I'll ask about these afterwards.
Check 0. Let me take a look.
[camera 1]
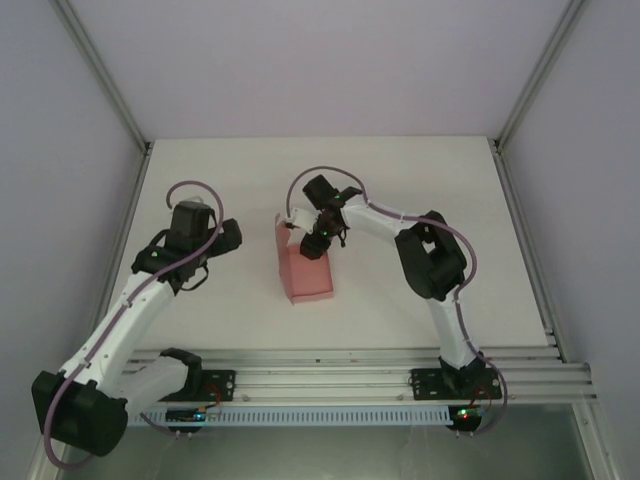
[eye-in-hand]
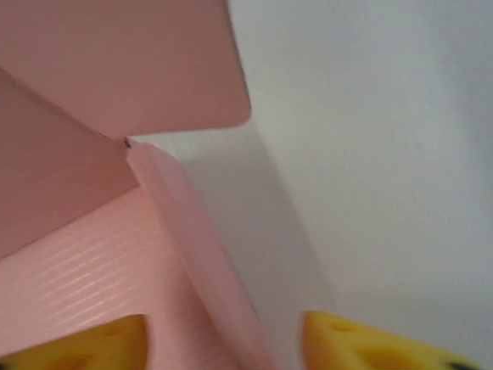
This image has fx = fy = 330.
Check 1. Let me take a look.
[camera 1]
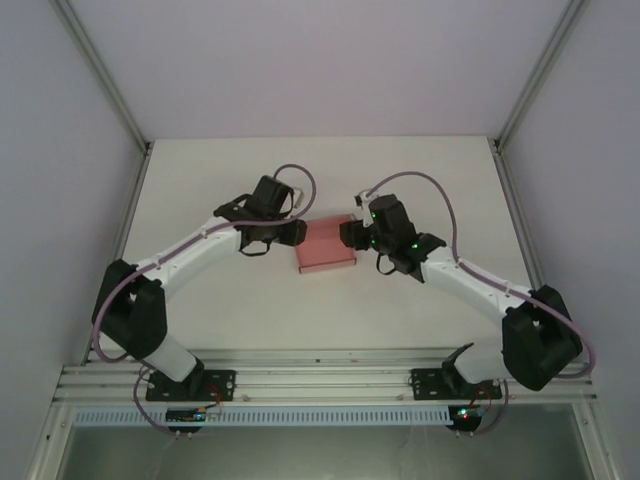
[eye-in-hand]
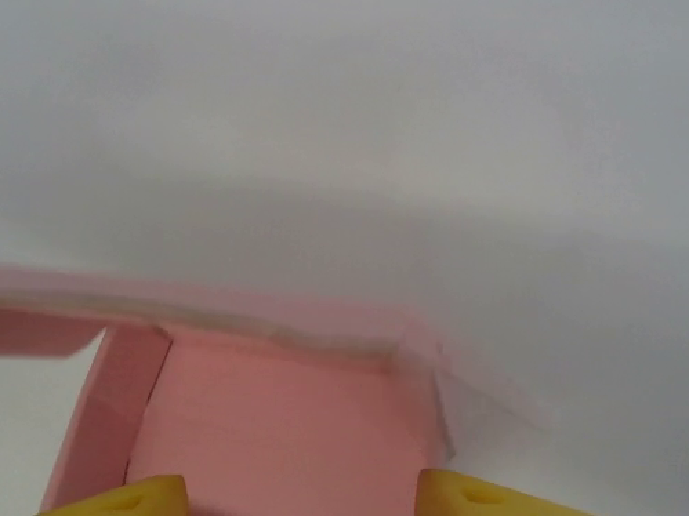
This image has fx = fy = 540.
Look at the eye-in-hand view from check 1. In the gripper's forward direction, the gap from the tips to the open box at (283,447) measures 4.8 inches.
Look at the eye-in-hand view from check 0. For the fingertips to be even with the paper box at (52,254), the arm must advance 1.3 inches.
